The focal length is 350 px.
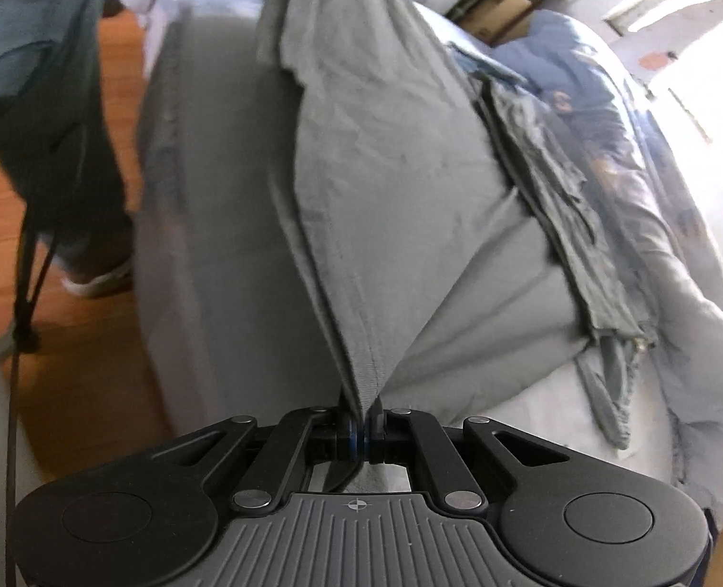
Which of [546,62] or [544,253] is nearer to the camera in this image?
[544,253]

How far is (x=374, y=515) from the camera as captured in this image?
5.2 cm

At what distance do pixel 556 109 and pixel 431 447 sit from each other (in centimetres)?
89.8

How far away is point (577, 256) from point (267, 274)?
36.8 centimetres

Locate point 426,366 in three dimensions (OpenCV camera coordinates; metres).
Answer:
(0.043, 0.048, 0.231)

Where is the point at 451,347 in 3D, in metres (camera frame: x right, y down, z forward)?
(0.063, 0.037, 0.245)

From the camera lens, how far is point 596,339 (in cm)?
37.9

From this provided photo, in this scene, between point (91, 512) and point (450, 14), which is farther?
point (450, 14)

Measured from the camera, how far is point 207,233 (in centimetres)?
20.5

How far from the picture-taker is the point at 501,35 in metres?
1.16

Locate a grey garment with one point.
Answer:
[390,190]

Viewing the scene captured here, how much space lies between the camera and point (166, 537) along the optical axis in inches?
1.60

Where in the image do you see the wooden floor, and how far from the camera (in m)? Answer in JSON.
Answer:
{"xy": [77, 371], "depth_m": 0.448}

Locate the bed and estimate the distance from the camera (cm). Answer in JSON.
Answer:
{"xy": [210, 227], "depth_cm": 20.6}

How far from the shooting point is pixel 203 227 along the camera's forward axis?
8.10 inches

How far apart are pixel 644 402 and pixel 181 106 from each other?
2.688 ft

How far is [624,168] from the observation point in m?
0.61

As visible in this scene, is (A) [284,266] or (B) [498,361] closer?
(A) [284,266]

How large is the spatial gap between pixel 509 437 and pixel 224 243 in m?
0.18

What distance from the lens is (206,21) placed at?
0.885 ft
